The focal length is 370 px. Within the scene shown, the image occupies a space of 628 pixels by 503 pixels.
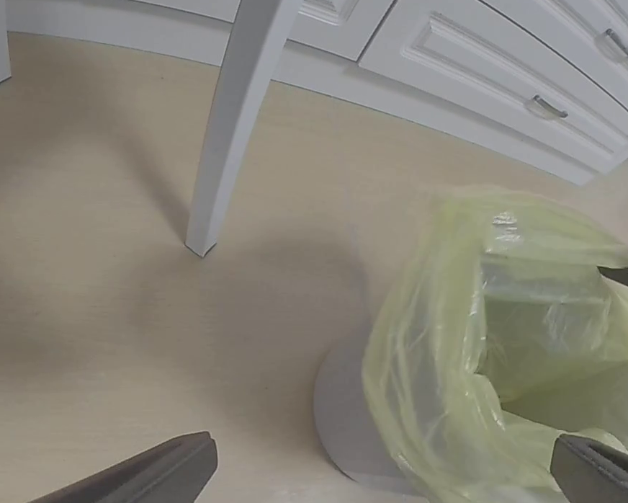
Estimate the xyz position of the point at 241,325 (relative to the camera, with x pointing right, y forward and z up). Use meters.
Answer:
(-0.075, 0.382, -0.075)

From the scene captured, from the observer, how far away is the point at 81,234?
14.32 inches

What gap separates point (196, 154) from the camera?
1.530 feet

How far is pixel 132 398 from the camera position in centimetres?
31.1

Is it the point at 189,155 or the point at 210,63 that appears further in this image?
the point at 210,63

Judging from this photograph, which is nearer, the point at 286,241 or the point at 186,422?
the point at 186,422

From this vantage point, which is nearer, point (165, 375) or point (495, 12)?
point (165, 375)

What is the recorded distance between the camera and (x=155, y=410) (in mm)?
314

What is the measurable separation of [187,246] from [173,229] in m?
0.027

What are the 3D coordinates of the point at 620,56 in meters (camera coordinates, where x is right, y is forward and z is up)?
(0.547, 0.494, 0.372)

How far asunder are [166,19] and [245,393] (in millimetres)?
495

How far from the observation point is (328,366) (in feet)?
1.200

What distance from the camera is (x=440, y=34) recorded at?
0.501 meters

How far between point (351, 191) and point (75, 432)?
435 millimetres

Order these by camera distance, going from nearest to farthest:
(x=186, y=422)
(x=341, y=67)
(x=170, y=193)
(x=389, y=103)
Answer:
(x=186, y=422) → (x=170, y=193) → (x=341, y=67) → (x=389, y=103)

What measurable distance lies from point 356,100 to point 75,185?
46.0 centimetres

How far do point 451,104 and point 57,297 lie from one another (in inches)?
26.41

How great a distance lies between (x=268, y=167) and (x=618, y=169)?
150.0 cm

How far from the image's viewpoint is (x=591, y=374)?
24.0cm

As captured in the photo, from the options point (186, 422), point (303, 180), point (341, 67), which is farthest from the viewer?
point (341, 67)

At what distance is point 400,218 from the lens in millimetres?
545

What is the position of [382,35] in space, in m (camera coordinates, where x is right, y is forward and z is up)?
(0.093, 0.505, 0.323)

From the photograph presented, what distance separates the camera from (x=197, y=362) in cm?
34.9
